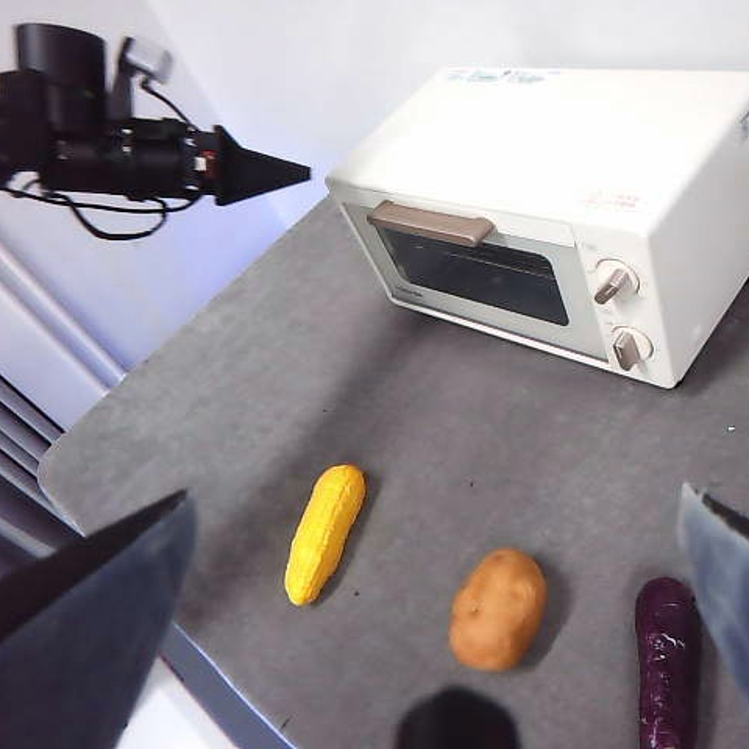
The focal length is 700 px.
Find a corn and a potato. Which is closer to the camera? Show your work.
Corn: at (330, 514), depth ≈ 63.7 cm
Potato: at (500, 604), depth ≈ 9.6 cm
Comparison: 9.6 < 63.7
Closer: potato
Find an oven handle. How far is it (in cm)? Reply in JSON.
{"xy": [447, 227], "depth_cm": 61.0}
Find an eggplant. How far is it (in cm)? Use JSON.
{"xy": [670, 631], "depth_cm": 47.4}
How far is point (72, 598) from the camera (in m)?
0.079
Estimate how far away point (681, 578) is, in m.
0.531
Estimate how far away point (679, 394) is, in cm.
63.9
